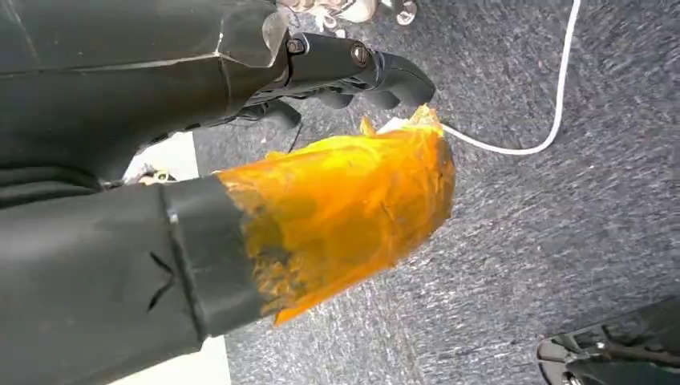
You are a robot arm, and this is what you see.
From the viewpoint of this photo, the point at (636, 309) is 0.422 m away.
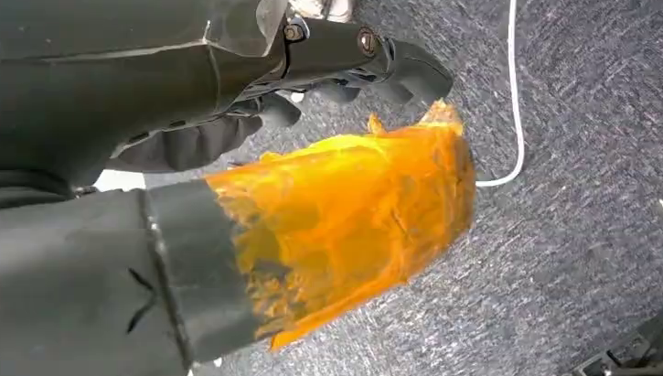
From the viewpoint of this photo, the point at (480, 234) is 0.582 m away.
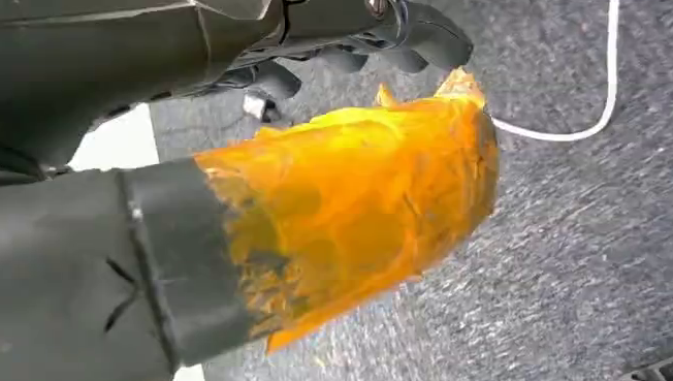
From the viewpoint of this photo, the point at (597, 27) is 0.500 m away.
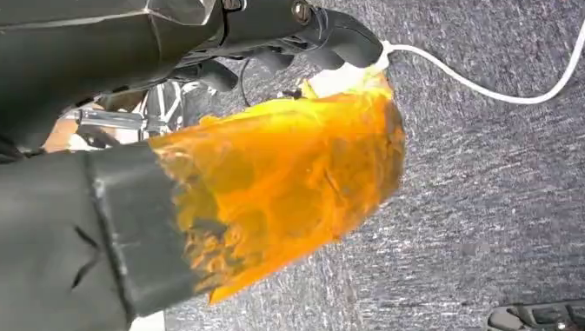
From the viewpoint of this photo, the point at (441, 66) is 0.562 m away.
